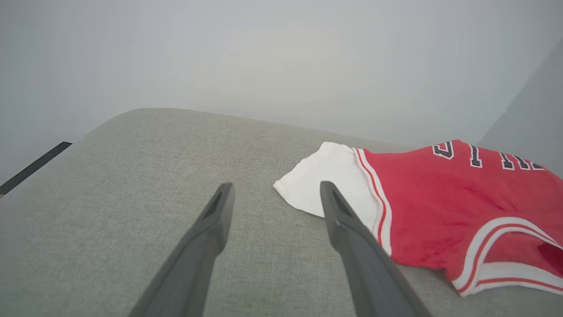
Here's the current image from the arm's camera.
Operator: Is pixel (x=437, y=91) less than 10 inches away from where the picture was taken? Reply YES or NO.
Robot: NO
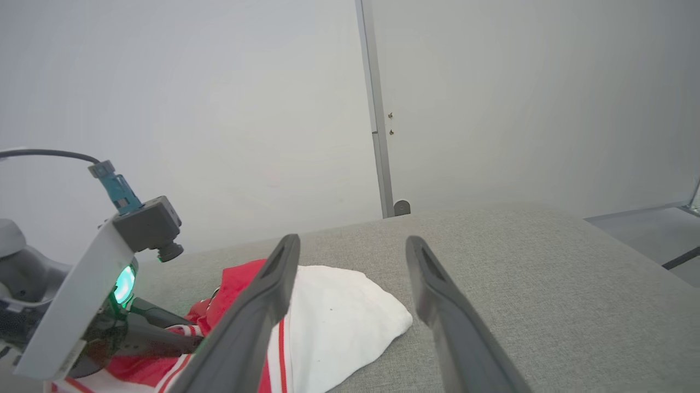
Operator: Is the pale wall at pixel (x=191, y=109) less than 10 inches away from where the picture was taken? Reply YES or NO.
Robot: NO
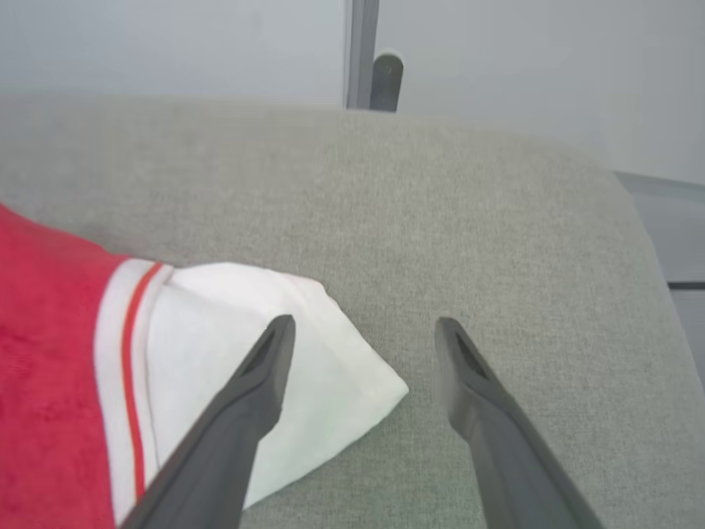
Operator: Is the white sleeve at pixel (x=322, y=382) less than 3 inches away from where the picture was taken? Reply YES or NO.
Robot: NO
